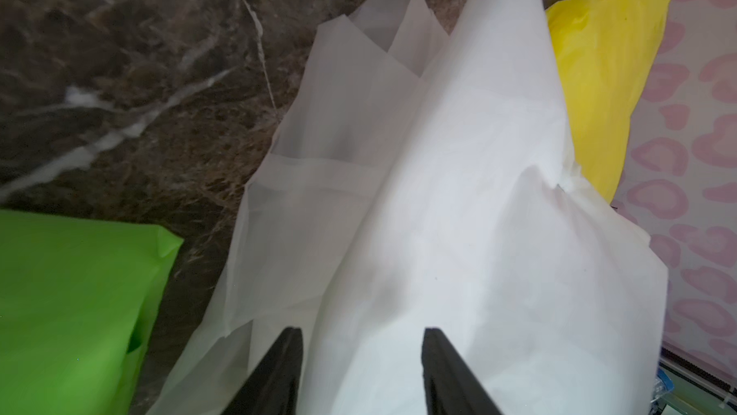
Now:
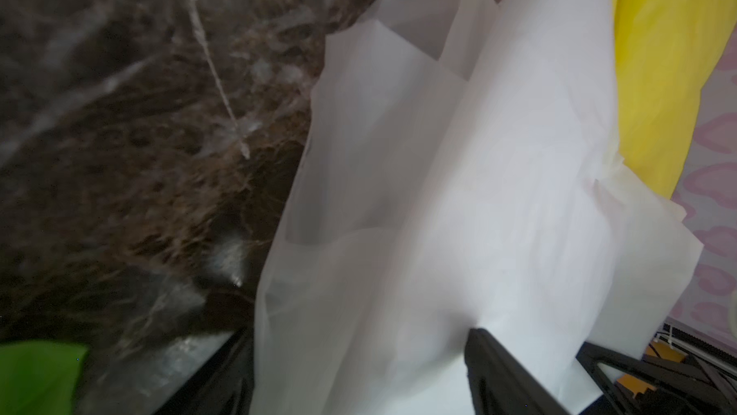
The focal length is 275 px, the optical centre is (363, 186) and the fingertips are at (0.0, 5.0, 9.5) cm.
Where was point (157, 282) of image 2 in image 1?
[218, 211]
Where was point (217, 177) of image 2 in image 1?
[261, 145]
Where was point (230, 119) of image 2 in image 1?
[273, 108]
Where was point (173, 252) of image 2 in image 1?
[229, 192]
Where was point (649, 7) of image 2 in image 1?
[567, 51]
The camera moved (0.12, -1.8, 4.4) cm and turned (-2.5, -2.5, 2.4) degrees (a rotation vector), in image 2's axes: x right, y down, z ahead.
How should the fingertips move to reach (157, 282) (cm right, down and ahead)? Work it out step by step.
Match in image 1: (218, 211)
Lens distortion: small
Corrected for the turn = (218, 211) rotated by (2.5, 2.5, -2.4) degrees = (234, 204)
Shift in y = 204 - 282 = -78 px
Pixels from centre = 204 - 186 = 18 px
Depth = (focal length * move down - pixels from centre * move ahead) / shift = (275 * (-1.8) - 18 * 4.4) / (-78) = (-495 - 79.2) / (-78) = -574.2 / (-78) = 7.4 cm
Right of the camera ~ -5.5 cm
Down from the camera ~ 2.4 cm
Offset = (right, down, depth) - fingertips = (-5.5, 2.4, 7.4) - (0.0, 5.0, 9.5) = (-5.5, -2.6, -2.1) cm
Would the fingertips close on that exact spot? no
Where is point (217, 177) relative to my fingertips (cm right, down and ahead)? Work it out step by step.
Match in image 1: (261, 145)
Lens distortion: small
Corrected for the turn = (261, 145) rotated by (2.5, 2.5, -2.4) degrees = (272, 137)
Shift in x = 272 - 217 = 55 px
Pixels from centre = 272 - 363 = -91 px
Depth = (focal length * move right - pixels from centre * move ahead) / shift = (275 * 0.12 - (-91) * 4.4) / 55 = (33 - (-400.4)) / 55 = 433.4 / 55 = 7.9 cm
Right of the camera = (x - centre x) * depth / focal length = (217 - 363) * 7.9 / 275 = -4.2 cm
Down from the camera = (y - centre y) * depth / focal length = (177 - 186) * 7.9 / 275 = -0.3 cm
Offset = (right, down, depth) - fingertips = (-4.2, -0.3, 7.9) - (0.0, 5.0, 9.5) = (-4.2, -5.3, -1.6) cm
Would the fingertips close on that exact spot? no
